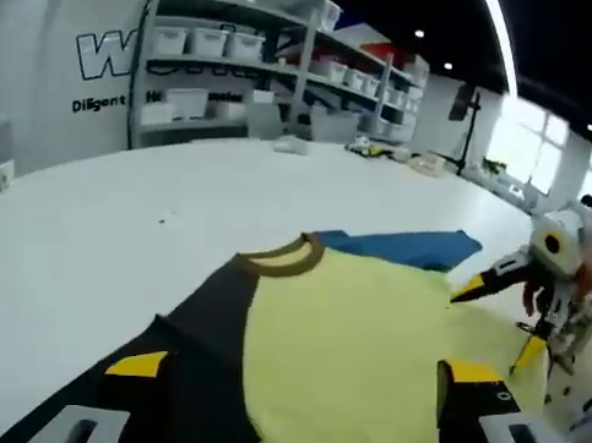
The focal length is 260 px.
How much distance separates the camera from the garment seen at (353, 371) in cm? -> 20.4
Now find how far the garment seen at (353, 371) is from the spot at (240, 310). Measure in cm. -> 12.6
The spot at (326, 404) or the white table seen at (86, 236): which one is nearer the camera? -> spot at (326, 404)
Camera distance of the spot at (240, 310) in cm? -> 24.8
Checking: how far is the spot at (158, 53) from my camera right now in cm? -> 144.2
